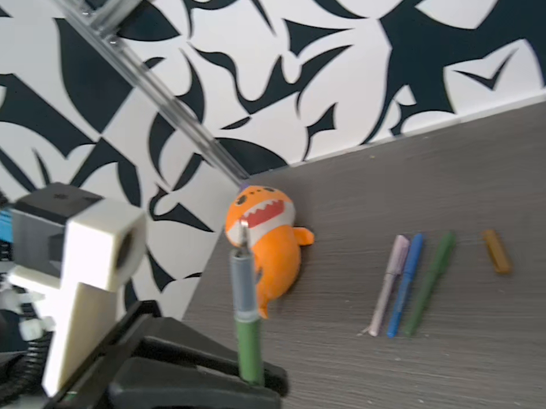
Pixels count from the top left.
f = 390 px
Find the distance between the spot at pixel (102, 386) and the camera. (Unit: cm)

18.2

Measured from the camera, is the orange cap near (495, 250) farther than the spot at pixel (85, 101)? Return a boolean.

false

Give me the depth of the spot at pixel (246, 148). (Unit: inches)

36.6

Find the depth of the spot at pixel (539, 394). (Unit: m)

0.322

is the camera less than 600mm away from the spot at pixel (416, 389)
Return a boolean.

true

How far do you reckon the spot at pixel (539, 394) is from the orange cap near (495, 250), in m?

0.152

